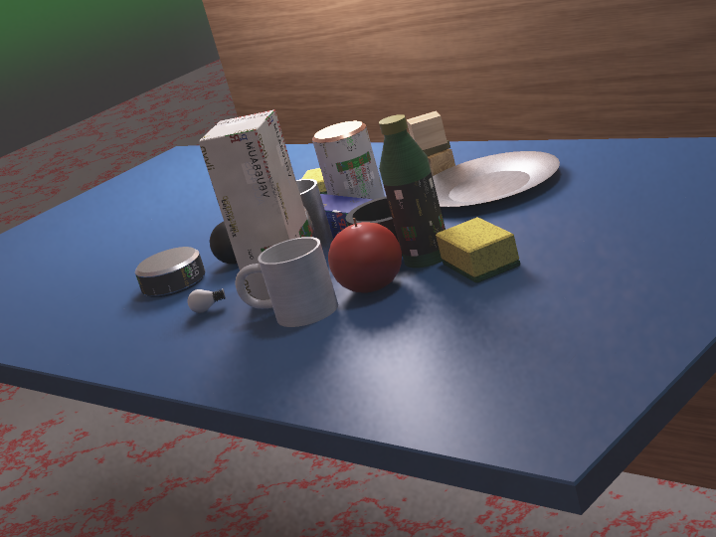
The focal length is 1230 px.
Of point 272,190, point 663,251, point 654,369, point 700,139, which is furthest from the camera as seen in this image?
point 700,139

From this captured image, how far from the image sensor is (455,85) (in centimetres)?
202.4

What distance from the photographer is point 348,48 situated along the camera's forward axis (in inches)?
84.44

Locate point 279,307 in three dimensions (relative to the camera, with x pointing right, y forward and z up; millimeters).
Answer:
(-85, 1343, -43)

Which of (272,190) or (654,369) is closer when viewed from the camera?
(654,369)

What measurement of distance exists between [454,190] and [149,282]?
41.4 cm

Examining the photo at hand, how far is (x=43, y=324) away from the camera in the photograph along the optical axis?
1.567 m

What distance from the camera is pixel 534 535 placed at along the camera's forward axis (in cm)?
205.4

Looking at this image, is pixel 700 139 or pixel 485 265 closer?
pixel 485 265

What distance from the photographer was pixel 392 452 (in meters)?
1.050

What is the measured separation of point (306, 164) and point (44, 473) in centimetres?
119.4

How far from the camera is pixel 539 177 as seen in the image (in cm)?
155.6

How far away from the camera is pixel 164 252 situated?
5.239 ft

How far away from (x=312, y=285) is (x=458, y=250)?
0.534 feet

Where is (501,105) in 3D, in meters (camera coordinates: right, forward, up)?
(0.231, 1.981, 0.261)

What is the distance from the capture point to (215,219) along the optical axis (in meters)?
1.798

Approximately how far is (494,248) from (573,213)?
167mm
